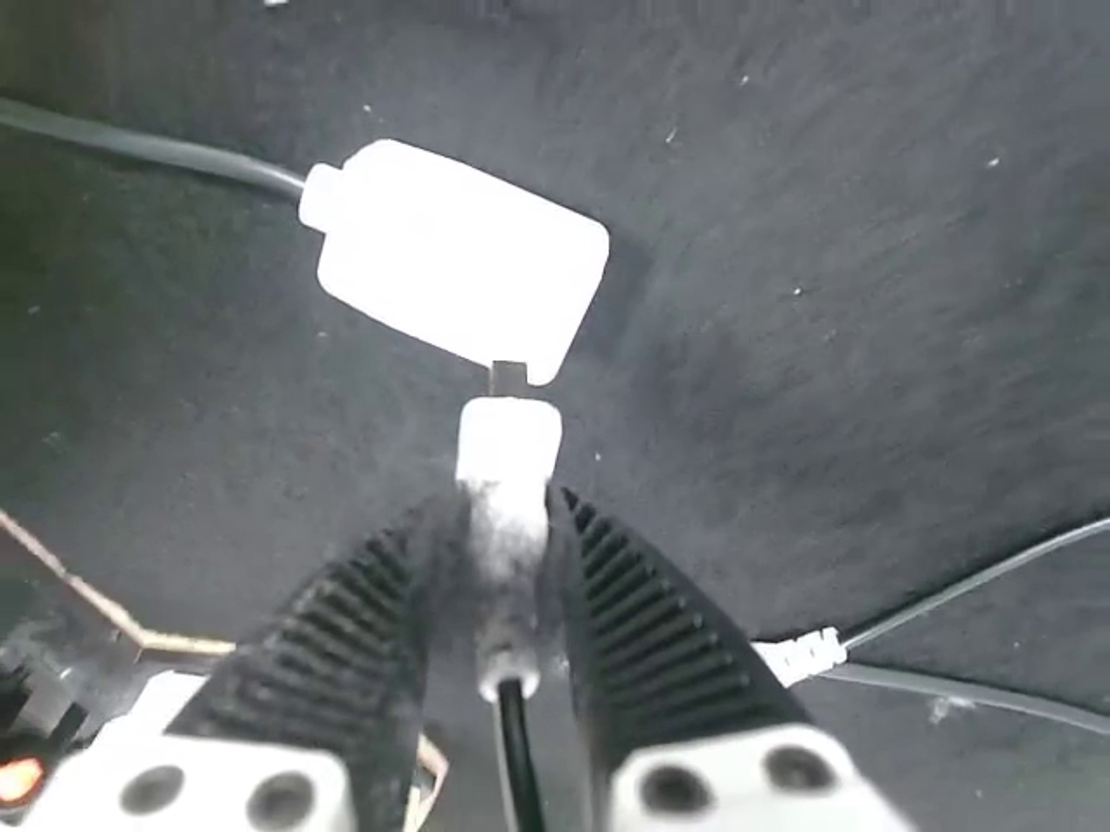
Test: the socket width greater than 2 inches? Return JSON. -> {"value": false}
how long is the thing, the socket
(in inches) Return JSON. -> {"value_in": 2.2}
The socket — depth (inches)? Return JSON. -> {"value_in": 5.5}
Measure how far the socket at (460, 260) and the small white two-prong plug at (507, 455) are from each other. (in inches) Return JSON. -> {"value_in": 1.5}
